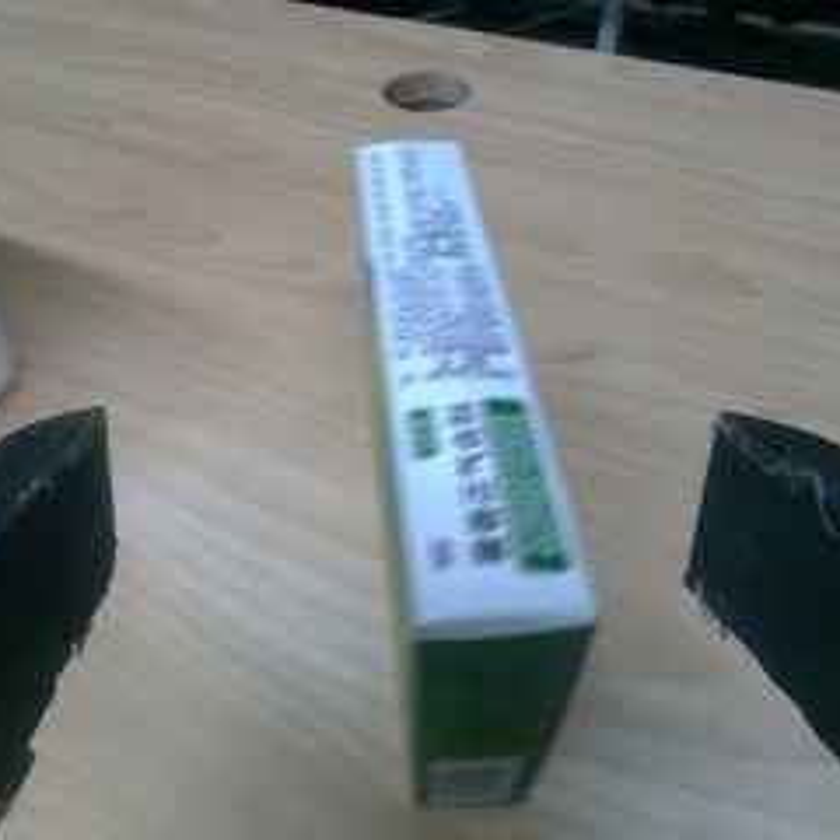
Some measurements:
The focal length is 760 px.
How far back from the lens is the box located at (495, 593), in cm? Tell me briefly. In camera coordinates, the box located at (495, 593) has a depth of 11.6 centimetres.
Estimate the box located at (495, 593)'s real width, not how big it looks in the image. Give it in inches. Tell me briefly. The span of the box located at (495, 593) from edge to edge is 1.1 inches.
